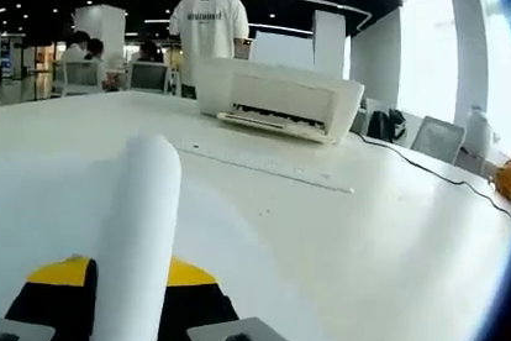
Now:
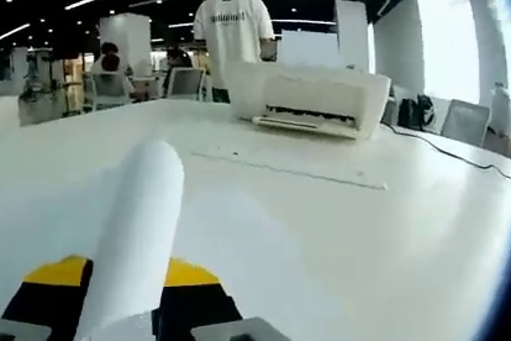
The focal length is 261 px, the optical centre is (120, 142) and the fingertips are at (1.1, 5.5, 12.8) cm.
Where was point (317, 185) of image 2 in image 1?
[286, 186]
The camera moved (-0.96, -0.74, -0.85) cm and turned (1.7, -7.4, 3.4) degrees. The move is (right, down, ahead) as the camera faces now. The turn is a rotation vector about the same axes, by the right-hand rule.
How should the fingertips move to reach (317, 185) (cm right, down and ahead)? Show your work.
Same point in image 1: (286, 186)
Lens distortion: too large to triangulate
Estimated depth ≈ 23.7 cm
Right of the camera ≈ 23.0 cm
Down from the camera ≈ 5.1 cm
From the fingertips = (right, down, depth) − fingertips = (23.0, 5.1, 23.7) − (1.1, 5.5, 12.8) = (21.9, -0.4, 10.9) cm
Between the fingers? no
